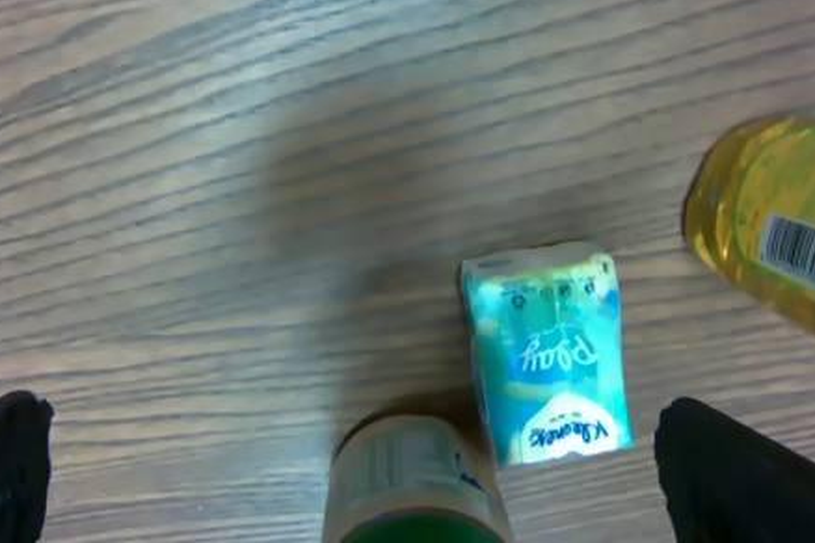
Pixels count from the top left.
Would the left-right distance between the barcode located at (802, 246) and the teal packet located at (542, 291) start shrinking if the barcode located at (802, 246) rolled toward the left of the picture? Yes.
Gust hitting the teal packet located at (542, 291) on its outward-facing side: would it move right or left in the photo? Left.
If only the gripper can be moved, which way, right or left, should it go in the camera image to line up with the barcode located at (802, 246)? Right.
